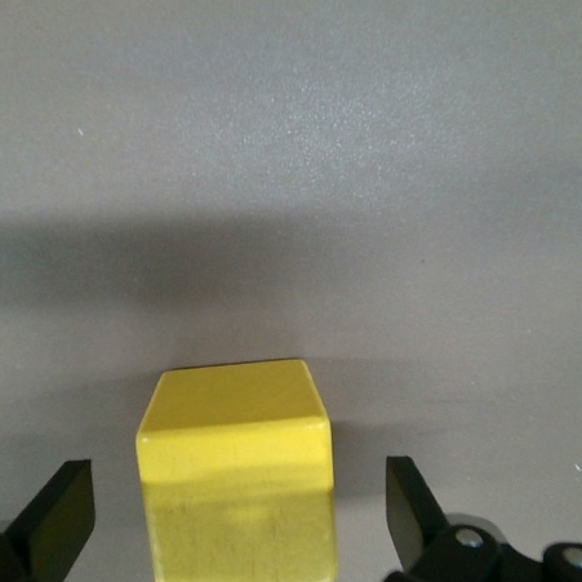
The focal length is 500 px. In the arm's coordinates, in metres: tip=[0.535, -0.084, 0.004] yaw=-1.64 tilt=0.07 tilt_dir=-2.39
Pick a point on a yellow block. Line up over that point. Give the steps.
Yellow block: pixel (234, 489)
Where the gripper would land: (240, 467)
Offset right in the picture ~ -0.001 m
Offset up in the picture ~ 0.015 m, after correcting for the viewing angle (in raw pixels, the point is below the landing spot)
Picture right, in the arm's axes = (cos(yaw), sin(yaw)) = (cos(-1.64), sin(-1.64)) = (-0.069, -0.998)
Picture up, in the arm's axes = (-sin(yaw), cos(yaw)) = (0.998, -0.069)
Move = offset right * picture right + offset up * picture up = -0.001 * (-0.069, -0.998) + 0.015 * (0.998, -0.069) = (0.015, 0.000) m
Goal = tip + move = (0.535, -0.084) + (0.015, 0.000) = (0.550, -0.084) m
Distance to move = sqrt(0.015**2 + 0.000**2) = 0.015 m
Lined up before moving (within 0.02 m)? 0.015 < 0.02, so yes
